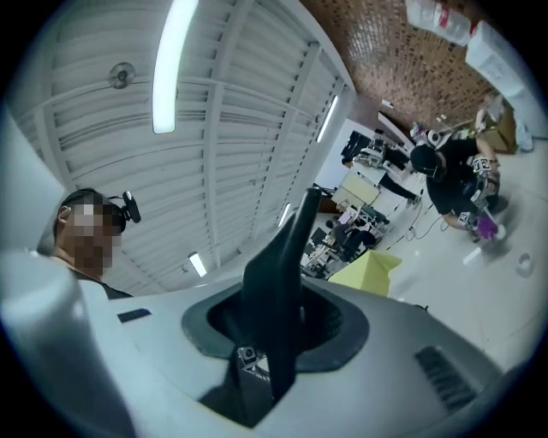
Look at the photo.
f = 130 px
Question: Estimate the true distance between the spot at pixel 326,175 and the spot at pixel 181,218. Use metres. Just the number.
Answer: 8.07

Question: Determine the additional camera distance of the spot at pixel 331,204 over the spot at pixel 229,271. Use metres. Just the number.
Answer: 3.54

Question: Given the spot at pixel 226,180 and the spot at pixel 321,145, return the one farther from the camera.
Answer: spot at pixel 321,145

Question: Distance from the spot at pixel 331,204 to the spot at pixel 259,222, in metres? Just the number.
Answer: 5.12

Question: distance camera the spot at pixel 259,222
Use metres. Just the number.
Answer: 4.15

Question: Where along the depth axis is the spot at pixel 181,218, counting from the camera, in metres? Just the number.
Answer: 1.96

